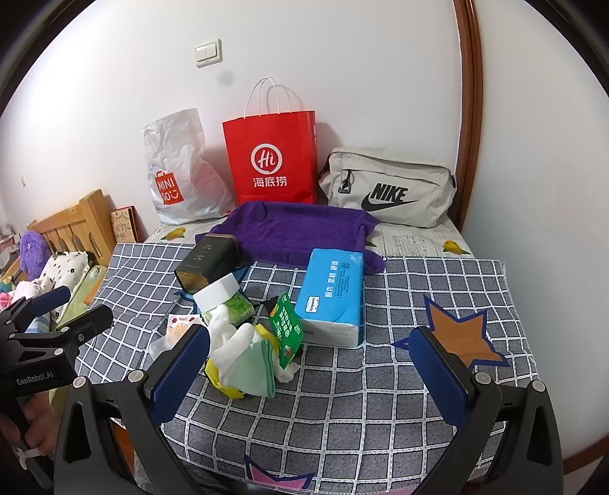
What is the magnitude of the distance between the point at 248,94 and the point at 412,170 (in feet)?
1.706

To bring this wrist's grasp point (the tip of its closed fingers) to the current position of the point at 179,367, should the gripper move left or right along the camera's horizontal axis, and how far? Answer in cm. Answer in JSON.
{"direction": "left", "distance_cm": 5.2}

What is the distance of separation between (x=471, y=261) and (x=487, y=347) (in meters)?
0.206

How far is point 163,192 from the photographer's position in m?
0.551

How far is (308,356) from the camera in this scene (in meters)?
0.303

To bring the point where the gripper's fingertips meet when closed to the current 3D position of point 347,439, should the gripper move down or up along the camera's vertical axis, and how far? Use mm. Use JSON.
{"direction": "down", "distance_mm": 162}

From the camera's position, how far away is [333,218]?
588 mm

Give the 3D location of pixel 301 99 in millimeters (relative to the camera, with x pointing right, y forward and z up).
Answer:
(-23, 568, 463)

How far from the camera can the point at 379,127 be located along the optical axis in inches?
23.70

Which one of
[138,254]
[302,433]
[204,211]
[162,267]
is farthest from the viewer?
[204,211]

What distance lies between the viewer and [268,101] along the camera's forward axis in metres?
0.573

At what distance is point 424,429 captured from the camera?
0.204 metres

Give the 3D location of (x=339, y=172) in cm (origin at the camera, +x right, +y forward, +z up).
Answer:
(7.8, 58.3, 22.7)

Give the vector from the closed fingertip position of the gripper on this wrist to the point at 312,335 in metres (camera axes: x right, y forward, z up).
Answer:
(0.003, 0.183, -0.069)

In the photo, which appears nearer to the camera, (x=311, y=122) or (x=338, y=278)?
(x=338, y=278)

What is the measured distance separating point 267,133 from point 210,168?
0.635ft

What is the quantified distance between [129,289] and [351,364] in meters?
0.488

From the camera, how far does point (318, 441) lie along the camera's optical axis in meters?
0.199

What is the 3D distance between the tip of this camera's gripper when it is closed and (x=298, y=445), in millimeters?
182

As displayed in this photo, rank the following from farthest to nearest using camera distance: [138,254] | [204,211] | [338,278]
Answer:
[204,211] > [138,254] > [338,278]

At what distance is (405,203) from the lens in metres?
0.542

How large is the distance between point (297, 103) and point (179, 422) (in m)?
0.767

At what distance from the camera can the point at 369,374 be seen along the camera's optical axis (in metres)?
0.262

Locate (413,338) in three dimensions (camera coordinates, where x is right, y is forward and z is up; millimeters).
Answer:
(50, 101, -38)

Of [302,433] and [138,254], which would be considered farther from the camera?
[138,254]

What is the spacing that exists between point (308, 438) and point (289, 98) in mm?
762
